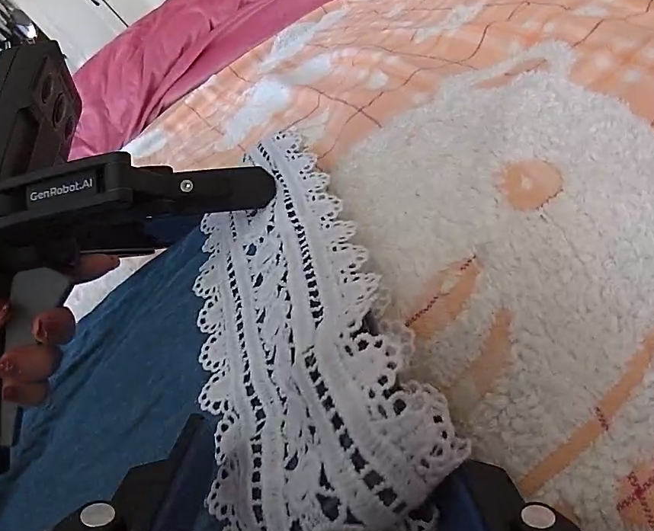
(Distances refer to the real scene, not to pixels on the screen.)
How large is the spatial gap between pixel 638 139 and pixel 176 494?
169 millimetres

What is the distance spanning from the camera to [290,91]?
38.0 cm

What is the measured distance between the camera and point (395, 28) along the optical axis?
0.36 meters

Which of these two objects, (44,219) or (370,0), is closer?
(44,219)

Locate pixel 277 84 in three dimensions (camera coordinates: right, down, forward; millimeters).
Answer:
(-43, -167, 406)

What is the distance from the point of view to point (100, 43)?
232.7cm

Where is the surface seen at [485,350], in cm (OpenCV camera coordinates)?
(4.1, 2.1, 11.5)

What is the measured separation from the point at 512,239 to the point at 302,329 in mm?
67

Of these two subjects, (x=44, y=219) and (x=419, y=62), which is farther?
(x=419, y=62)

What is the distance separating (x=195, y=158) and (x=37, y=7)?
270.8 cm

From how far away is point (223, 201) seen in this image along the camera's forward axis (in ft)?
0.61

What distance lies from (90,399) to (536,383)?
0.20 m

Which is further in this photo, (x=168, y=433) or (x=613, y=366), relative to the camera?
(x=168, y=433)

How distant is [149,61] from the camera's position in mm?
784

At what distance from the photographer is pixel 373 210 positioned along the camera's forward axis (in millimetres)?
187

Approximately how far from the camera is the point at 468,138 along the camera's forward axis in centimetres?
18.5

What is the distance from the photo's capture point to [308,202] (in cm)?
17.8
